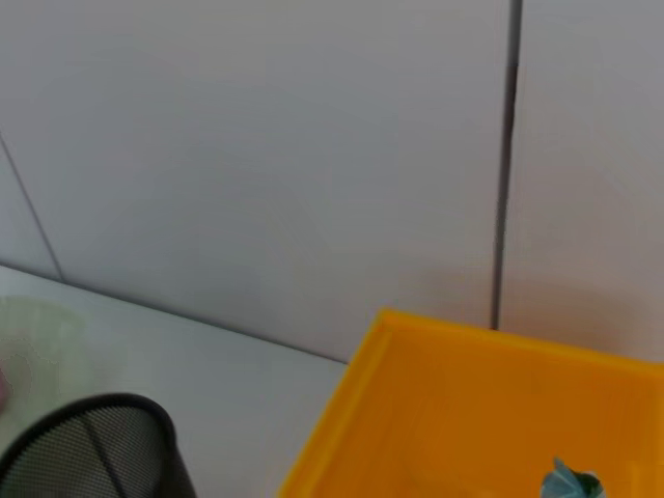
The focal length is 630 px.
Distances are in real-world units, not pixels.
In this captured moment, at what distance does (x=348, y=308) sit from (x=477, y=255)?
110mm

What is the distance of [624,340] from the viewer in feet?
1.099

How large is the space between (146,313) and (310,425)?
0.628ft

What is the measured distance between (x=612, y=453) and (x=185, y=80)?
12.09 inches

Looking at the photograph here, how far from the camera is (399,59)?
299 mm

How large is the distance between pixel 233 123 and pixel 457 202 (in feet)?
0.462

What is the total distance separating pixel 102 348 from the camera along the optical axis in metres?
0.498

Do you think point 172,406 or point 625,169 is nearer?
point 625,169

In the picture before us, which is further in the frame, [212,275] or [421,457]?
[212,275]

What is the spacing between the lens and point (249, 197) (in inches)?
15.90

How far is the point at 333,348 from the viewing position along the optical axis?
456 millimetres

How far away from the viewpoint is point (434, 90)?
0.300 m

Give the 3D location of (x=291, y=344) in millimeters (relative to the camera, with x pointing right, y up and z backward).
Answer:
(-37, -72, -479)

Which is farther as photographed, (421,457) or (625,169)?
(421,457)

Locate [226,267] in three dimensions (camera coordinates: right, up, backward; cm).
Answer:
(-8.2, -1.2, -45.8)

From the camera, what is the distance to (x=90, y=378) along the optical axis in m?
0.471

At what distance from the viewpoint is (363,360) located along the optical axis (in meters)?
0.297

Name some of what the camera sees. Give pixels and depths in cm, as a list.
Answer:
- pale wall (260, 156): 37.8 cm
